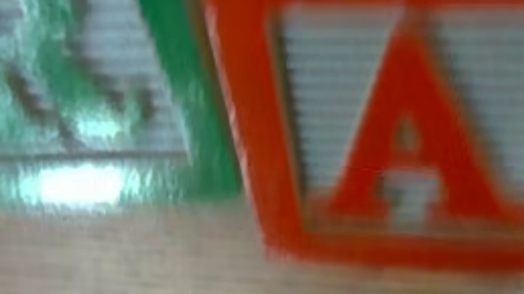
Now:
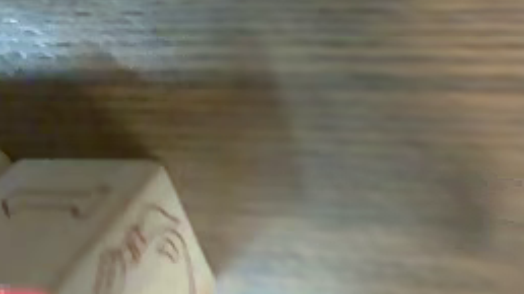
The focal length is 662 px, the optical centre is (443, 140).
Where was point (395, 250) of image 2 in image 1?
out of view
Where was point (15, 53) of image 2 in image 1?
out of view
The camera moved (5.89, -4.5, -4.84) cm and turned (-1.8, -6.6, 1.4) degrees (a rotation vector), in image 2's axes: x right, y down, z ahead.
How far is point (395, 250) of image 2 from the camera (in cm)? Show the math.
Match in image 1: out of view, so can't triangulate
Estimated depth ≈ 11.5 cm
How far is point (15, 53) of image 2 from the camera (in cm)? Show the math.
Match in image 1: out of view, so can't triangulate
Estimated depth ≈ 10.4 cm
